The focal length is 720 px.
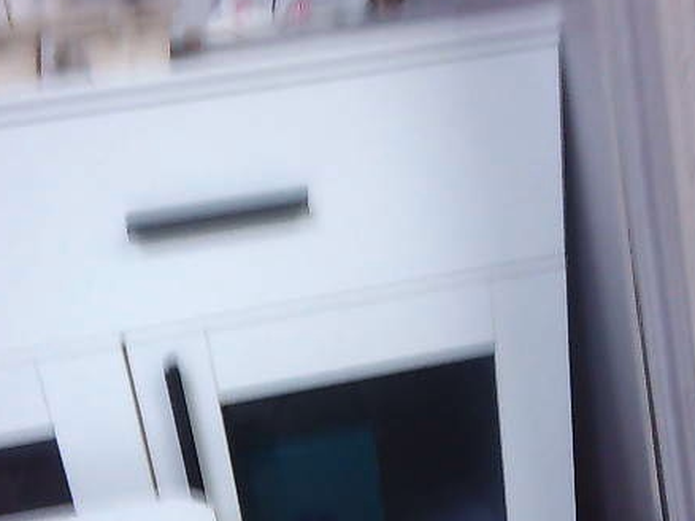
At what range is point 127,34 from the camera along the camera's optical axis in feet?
1.893

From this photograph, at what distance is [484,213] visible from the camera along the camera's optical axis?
2.056ft

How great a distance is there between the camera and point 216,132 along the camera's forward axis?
574 mm

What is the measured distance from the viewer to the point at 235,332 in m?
0.618

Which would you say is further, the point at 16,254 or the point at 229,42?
the point at 229,42

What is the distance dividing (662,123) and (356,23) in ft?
1.190

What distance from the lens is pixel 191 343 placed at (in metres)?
0.613

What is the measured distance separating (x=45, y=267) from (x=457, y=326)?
1.164ft

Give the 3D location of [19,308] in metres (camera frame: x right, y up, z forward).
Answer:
(-0.268, -0.040, 0.582)

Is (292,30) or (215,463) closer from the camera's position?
(215,463)

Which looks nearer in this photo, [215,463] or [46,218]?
[46,218]

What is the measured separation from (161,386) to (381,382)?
0.656 feet

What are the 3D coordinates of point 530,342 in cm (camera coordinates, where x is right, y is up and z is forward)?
(16.7, -7.5, 66.2)

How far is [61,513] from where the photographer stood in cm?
62.9

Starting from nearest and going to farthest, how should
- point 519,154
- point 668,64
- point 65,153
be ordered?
point 668,64
point 65,153
point 519,154

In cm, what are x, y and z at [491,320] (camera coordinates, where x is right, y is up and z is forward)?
(12.9, -5.4, 65.3)

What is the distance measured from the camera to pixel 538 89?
60.8 cm

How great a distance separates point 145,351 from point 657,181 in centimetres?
42.6

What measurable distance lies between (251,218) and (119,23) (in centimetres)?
18.2

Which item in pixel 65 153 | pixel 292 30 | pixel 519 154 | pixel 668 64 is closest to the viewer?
pixel 668 64

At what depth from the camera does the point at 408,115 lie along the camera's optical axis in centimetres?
59.6

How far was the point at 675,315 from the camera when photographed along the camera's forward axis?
554 mm

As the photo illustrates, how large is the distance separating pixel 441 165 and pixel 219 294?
0.707 feet
